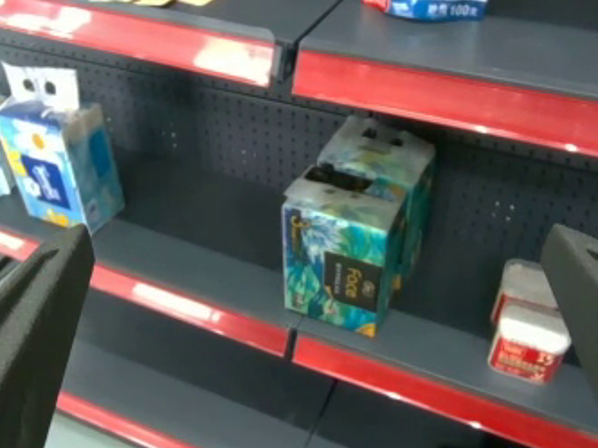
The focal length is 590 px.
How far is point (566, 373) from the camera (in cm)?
74.5
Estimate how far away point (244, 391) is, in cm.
115.8
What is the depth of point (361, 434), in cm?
108.5
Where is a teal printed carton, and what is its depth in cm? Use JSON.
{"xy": [339, 222], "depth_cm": 67.5}
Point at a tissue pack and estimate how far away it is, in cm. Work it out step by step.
Location: (375, 152)
Edges: (352, 115), (423, 232)
Size in pixels = √((423 - 352)² + (232 - 115)²) = 137 px
True size ≈ 19.3 cm
Depth = focal length · true size / size in pixels = 590 · 19.3 / 137 = 83.1 cm
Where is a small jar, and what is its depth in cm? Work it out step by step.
Location: (532, 337)
Edges: (520, 376), (541, 309)
Size in pixels = √((541 - 520)² + (376 - 309)²) = 70 px
True size ≈ 8.7 cm
Depth = focal length · true size / size in pixels = 590 · 8.7 / 70 = 73.3 cm
